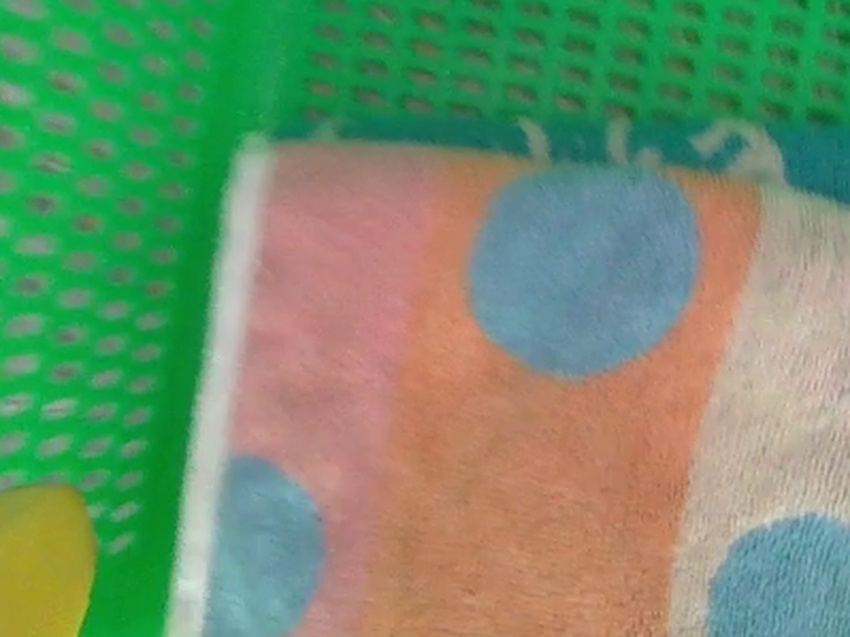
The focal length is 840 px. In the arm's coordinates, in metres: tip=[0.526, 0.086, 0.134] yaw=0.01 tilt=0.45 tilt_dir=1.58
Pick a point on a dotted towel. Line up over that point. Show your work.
Dotted towel: at (591, 412)
Going straight down, the gripper lands at: (505, 405)
Gap right in the picture ≈ 0.017 m
Gap up in the picture ≈ -0.002 m
Picture right, in the arm's axes = (cos(yaw), sin(yaw)) = (cos(0.01), sin(0.01)) = (1.000, 0.010)
Picture up, in the arm's axes = (-sin(yaw), cos(yaw)) = (-0.010, 1.000)
Move = gap right * picture right + gap up * picture up = 0.017 * (1.000, 0.010) + (-0.002) * (-0.010, 1.000) = (0.017, -0.002) m
New position = tip + move = (0.526, 0.086) + (0.017, -0.002) = (0.543, 0.084) m
Distance to move = sqrt(0.017^2 + (-0.002)^2) = 0.017 m
Lined up to begin with (within 0.02 m)? 0.017 < 0.02, so yes
